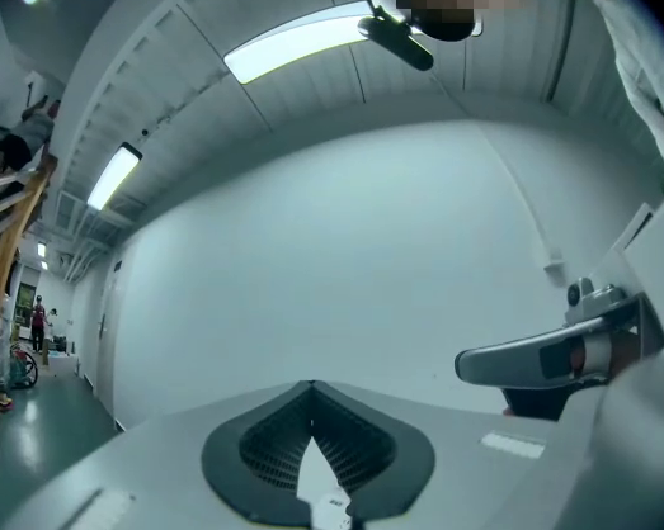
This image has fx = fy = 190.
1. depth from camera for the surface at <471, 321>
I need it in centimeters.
55.4
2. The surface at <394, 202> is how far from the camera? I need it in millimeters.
793
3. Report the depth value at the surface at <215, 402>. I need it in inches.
26.6
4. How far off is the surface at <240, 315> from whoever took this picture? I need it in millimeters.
810
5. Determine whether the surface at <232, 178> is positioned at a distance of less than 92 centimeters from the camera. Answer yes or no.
No.
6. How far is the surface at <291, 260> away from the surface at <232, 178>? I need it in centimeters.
91.7
